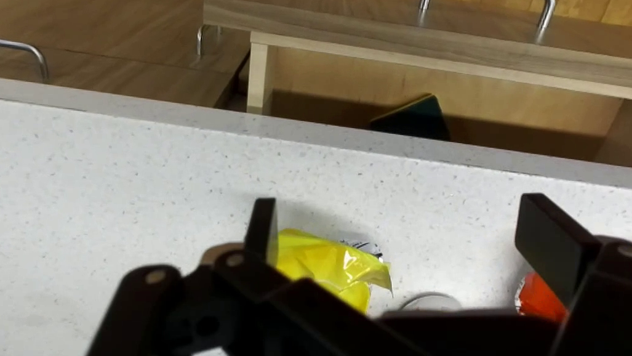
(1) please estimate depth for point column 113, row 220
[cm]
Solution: about 34.8cm
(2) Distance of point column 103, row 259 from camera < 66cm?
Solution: yep
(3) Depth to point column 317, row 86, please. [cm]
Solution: about 44.5cm
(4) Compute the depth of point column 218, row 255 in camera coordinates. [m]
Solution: about 0.117m
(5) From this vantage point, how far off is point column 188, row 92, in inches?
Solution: about 16.9in
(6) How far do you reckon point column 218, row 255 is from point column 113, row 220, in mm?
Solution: about 266mm
